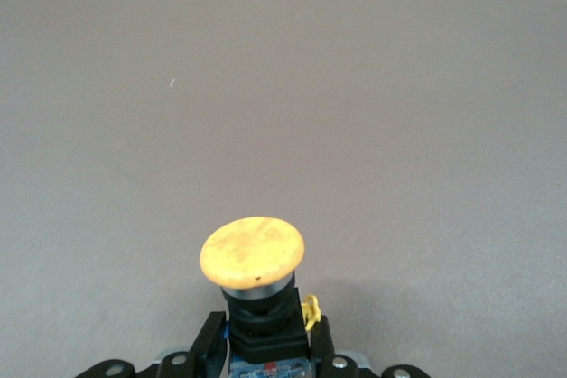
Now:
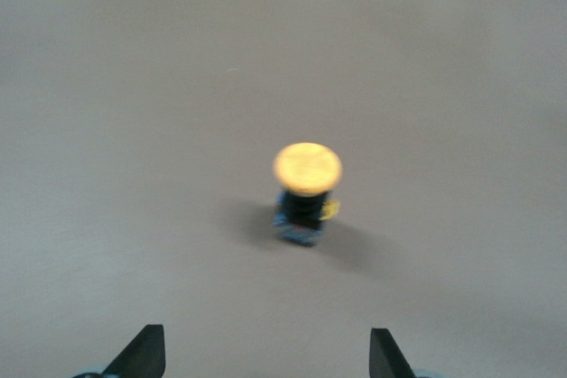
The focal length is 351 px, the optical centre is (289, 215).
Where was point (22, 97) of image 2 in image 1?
out of view
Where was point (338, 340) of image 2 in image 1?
out of view
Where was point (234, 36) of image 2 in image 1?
[153, 39]
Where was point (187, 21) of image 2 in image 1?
[87, 36]
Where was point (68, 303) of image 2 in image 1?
out of view
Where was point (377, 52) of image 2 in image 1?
[345, 8]
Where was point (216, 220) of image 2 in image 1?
[198, 320]
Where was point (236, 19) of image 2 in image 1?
[150, 15]
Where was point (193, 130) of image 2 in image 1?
[133, 190]
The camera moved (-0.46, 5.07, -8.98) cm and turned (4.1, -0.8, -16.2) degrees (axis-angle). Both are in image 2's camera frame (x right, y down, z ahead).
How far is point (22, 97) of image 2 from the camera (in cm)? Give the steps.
Match in image 1: out of view, so can't triangulate
Depth ≈ 33.8 cm
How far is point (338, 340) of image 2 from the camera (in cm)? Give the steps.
Match in image 1: out of view, so can't triangulate
Depth ≈ 23.2 cm
